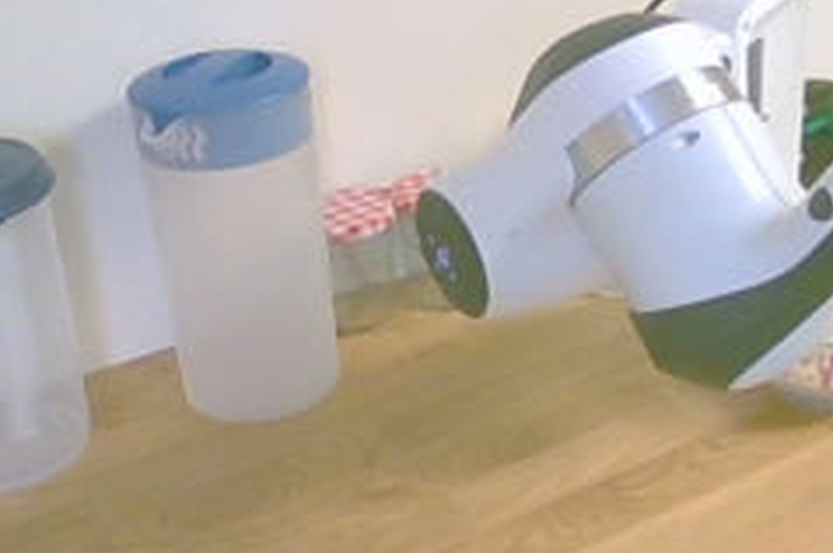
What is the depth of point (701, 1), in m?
0.757
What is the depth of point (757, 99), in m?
0.777
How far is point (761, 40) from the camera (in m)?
0.763
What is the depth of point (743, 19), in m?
0.737
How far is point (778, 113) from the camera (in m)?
0.793
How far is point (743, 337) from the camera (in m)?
0.589
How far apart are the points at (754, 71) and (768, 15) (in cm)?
3.3
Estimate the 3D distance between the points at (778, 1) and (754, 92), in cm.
5.3
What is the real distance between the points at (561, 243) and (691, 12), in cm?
16.8
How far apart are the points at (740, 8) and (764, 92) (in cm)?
6.1
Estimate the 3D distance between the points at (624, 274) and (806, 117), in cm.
25.2
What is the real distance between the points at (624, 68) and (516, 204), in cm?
8.3
